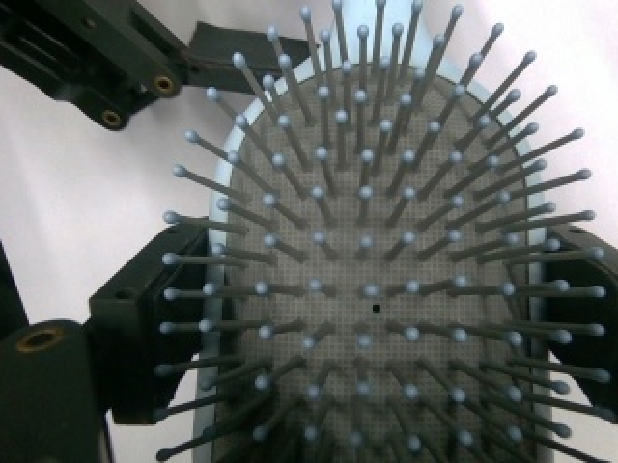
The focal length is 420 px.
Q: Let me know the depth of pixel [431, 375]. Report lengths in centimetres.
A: 7.7 centimetres
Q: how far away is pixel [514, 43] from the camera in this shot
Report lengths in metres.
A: 0.159 metres
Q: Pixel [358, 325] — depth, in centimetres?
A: 8.3 centimetres
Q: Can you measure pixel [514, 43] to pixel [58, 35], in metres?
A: 0.153 metres
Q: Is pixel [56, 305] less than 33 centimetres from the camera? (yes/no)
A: yes
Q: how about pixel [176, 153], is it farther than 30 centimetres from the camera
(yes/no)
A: no
